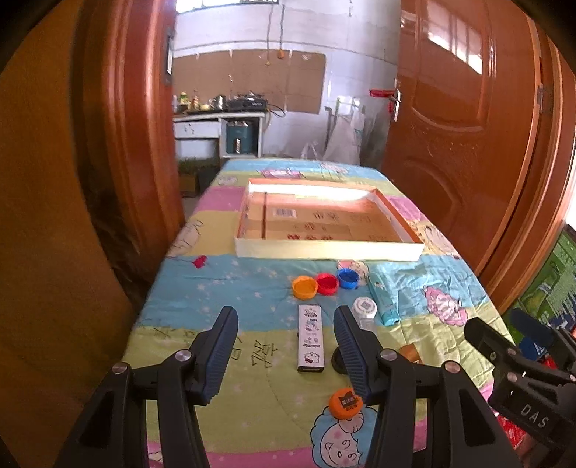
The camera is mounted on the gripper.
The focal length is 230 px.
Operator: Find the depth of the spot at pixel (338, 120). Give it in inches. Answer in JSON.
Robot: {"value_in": 64.4}
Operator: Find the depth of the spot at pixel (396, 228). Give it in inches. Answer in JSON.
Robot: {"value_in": 16.2}
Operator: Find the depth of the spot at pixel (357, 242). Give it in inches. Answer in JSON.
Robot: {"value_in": 12.4}
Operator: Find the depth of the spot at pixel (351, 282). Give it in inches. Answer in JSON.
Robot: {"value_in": 10.9}
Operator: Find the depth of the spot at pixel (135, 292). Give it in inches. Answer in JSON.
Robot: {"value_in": 9.4}
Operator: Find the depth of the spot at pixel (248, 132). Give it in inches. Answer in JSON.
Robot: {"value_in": 68.2}
